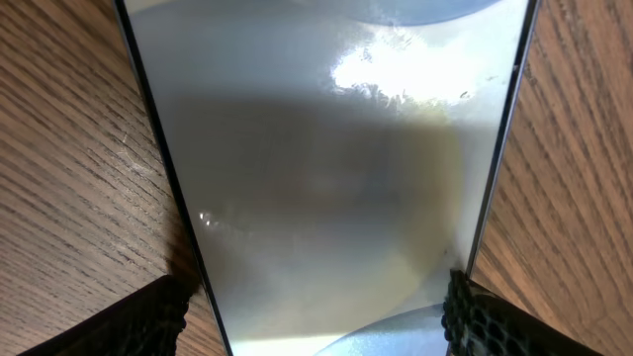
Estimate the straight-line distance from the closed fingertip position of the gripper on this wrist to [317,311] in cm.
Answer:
1.5

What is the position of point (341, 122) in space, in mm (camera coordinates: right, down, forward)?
(6, -14, 77)

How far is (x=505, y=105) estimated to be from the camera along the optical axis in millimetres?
77

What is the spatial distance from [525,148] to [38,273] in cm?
14.1

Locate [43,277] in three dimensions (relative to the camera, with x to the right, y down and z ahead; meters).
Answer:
(-0.081, 0.029, 0.094)

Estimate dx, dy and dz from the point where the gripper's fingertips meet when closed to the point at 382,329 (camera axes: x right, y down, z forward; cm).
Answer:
(2.4, 2.0, 1.8)

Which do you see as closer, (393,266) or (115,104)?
(115,104)

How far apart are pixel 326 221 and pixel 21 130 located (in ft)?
0.25

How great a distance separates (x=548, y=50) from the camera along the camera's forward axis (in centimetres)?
7.2

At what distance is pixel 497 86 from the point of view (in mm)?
75

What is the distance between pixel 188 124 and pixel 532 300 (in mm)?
125

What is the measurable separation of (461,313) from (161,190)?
0.286ft

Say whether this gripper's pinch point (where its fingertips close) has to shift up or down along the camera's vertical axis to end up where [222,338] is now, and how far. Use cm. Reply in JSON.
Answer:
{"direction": "down", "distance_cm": 2.2}

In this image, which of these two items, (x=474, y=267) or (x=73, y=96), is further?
(x=474, y=267)

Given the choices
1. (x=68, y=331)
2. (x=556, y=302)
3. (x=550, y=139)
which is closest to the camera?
(x=68, y=331)

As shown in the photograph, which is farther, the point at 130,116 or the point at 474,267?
the point at 474,267

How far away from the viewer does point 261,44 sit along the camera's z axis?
68mm

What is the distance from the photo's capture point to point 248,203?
8.6 cm

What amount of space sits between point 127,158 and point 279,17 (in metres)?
0.05

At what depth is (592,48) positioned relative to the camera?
0.238ft

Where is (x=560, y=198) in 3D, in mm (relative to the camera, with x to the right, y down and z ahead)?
(70, 6, 92)

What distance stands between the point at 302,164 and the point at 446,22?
0.04m

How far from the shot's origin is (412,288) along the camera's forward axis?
0.338ft

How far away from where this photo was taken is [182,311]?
98 millimetres

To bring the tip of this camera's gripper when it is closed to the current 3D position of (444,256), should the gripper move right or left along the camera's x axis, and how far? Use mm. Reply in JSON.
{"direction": "right", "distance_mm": 40}

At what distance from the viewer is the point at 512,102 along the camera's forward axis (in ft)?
0.25

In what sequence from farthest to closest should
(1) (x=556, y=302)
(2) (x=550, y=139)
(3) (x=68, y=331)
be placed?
(1) (x=556, y=302)
(2) (x=550, y=139)
(3) (x=68, y=331)
